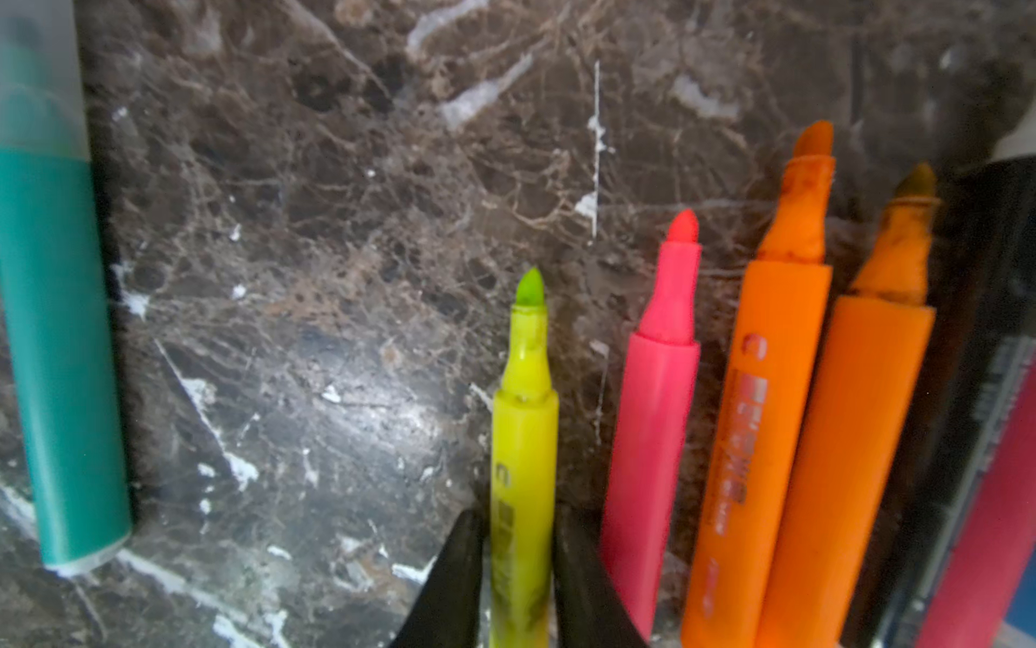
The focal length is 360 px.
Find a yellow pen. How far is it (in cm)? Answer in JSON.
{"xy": [526, 397], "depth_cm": 7.8}
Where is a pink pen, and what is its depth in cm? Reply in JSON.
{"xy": [663, 352], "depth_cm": 7.6}
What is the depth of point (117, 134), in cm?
8.7
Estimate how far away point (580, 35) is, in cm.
7.9
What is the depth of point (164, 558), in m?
0.106
